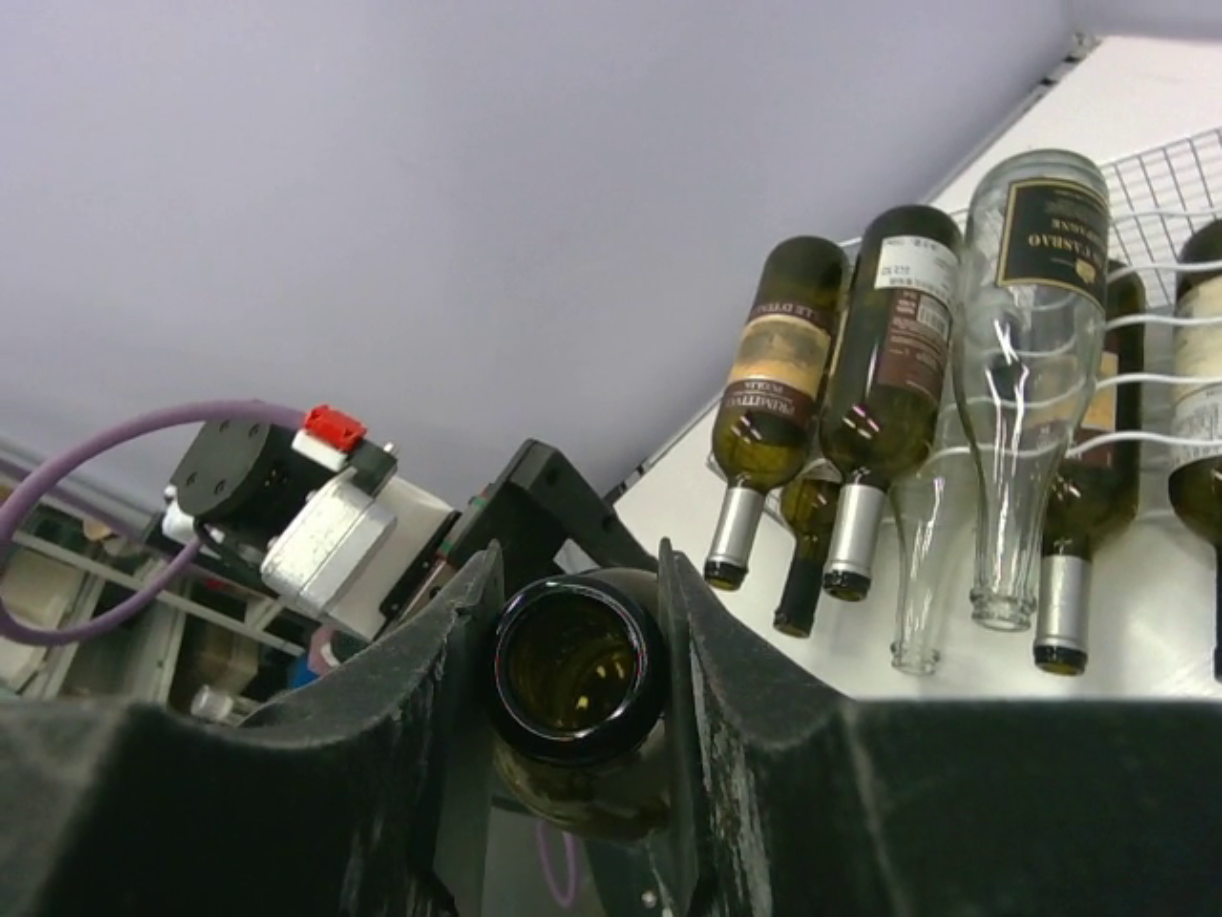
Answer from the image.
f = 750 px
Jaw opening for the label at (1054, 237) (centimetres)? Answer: about 5.9cm
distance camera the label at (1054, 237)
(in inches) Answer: about 17.1in
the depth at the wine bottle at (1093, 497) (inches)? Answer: about 18.0in
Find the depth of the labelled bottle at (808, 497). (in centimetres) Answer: about 60.5cm
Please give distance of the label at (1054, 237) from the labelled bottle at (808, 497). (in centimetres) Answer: about 25.4cm
